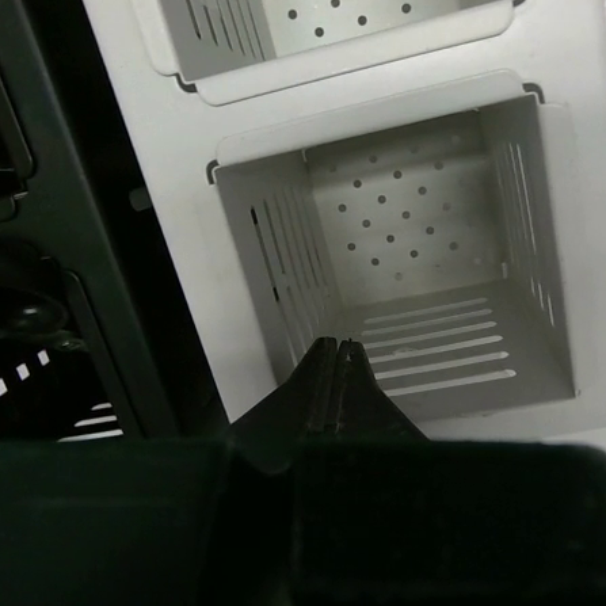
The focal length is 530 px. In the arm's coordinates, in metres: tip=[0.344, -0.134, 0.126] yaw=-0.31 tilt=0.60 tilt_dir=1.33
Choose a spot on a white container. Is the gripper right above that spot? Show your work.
White container: at (243, 30)
Where the gripper would land: (360, 268)
Error right in the picture ≈ -0.036 m
Error up in the picture ≈ 0.092 m
Picture right, in the arm's axes = (cos(yaw), sin(yaw)) = (cos(-0.31), sin(-0.31)) = (0.952, -0.305)
Picture up, in the arm's axes = (-sin(yaw), cos(yaw)) = (0.305, 0.952)
Move = error right * picture right + error up * picture up = -0.036 * (0.952, -0.305) + 0.092 * (0.305, 0.952) = (-0.006, 0.099) m
Goal = tip + move = (0.344, -0.134) + (-0.006, 0.099) = (0.338, -0.035) m
Distance to move = sqrt((-0.006)^2 + 0.099^2) = 0.099 m
Lined up (within 0.02 m)? 0.099 >= 0.02, so no
